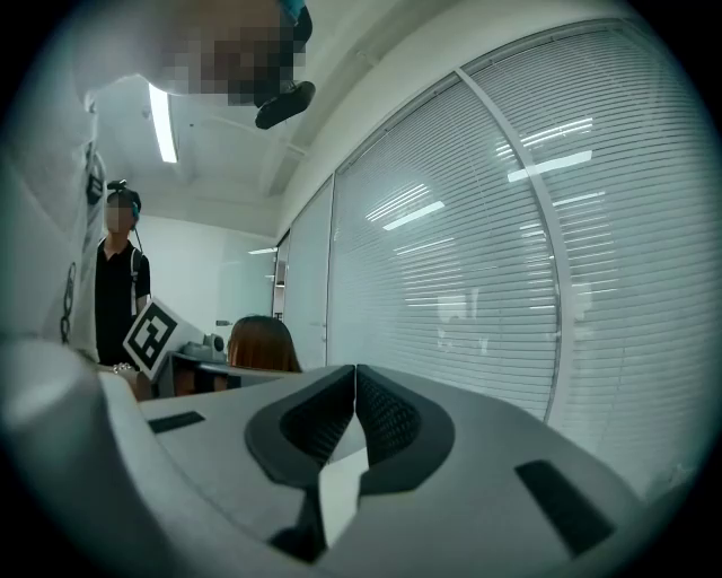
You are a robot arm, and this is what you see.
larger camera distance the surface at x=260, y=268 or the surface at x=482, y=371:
The surface at x=260, y=268
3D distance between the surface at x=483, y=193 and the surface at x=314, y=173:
1729 mm
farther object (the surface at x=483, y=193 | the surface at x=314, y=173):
The surface at x=314, y=173
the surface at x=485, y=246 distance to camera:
418 mm
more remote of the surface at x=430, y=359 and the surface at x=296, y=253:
The surface at x=296, y=253
